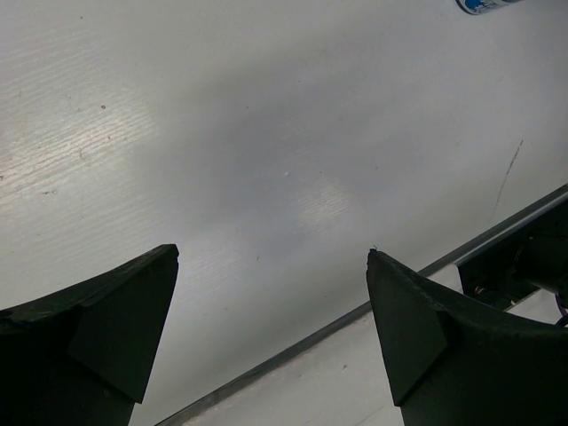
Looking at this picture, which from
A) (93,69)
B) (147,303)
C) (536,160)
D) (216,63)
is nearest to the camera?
(147,303)

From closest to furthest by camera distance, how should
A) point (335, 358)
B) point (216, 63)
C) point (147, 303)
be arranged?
point (147, 303), point (216, 63), point (335, 358)

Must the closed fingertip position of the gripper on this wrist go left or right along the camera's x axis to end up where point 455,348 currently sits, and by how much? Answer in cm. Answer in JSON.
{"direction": "right", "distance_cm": 4.1}

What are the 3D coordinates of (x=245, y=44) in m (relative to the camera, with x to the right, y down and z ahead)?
(-0.031, -0.138, 0.279)

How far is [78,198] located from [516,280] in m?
0.49

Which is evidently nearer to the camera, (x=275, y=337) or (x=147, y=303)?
(x=147, y=303)

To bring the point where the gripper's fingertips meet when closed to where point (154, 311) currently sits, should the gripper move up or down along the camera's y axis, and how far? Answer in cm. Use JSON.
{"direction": "down", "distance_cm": 1.8}

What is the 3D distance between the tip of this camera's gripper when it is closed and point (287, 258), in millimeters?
191

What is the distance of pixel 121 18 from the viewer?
24.8 centimetres

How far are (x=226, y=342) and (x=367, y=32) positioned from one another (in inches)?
12.48

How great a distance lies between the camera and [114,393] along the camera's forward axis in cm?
9.7

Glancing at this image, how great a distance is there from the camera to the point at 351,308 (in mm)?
378

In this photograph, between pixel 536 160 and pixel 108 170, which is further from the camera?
pixel 536 160

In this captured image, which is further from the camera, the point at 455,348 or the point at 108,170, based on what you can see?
the point at 108,170

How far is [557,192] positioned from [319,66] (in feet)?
1.17

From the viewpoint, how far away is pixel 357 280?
372 millimetres

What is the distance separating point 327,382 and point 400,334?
0.32 m

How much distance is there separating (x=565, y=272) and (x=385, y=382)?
0.23 meters

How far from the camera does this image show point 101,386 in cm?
9.0

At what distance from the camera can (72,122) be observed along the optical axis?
0.25m

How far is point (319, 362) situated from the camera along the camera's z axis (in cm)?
37.7

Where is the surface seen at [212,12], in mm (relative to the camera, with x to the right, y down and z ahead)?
(-55, -156, 266)

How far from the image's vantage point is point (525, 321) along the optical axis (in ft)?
0.24

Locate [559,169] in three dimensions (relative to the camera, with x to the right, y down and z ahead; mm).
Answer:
(342, -59, 428)

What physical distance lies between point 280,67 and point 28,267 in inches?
10.13

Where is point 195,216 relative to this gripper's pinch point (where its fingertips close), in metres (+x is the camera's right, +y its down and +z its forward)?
(-0.070, -0.017, 0.151)

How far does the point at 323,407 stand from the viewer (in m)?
0.39
